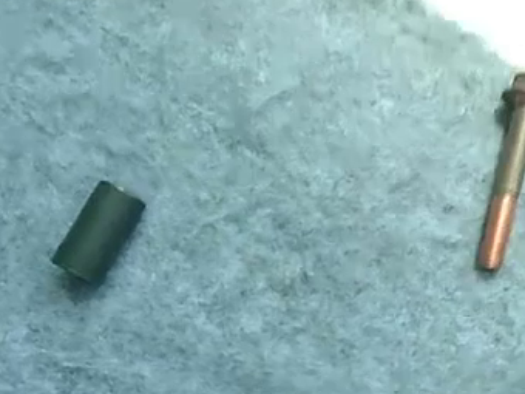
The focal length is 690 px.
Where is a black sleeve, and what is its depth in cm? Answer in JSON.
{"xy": [99, 230], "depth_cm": 23.8}
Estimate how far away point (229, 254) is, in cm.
25.4
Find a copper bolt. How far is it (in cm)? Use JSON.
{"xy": [511, 169], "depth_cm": 25.4}
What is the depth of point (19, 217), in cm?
25.2
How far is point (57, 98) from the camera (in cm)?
25.9
